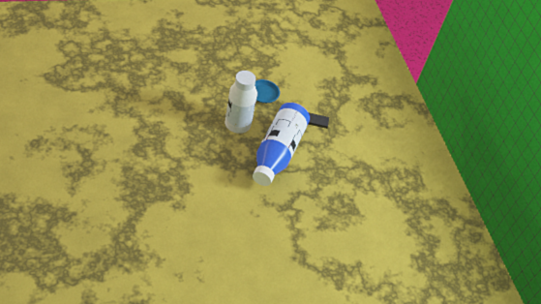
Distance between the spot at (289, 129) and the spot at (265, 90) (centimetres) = 14
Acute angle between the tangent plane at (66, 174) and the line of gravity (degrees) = 90
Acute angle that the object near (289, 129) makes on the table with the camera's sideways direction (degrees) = 69
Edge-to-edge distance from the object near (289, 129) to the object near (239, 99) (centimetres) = 3
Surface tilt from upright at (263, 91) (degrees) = 90
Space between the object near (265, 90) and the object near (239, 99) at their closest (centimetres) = 4
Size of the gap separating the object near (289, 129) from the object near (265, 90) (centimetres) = 3
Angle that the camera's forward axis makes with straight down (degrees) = 40
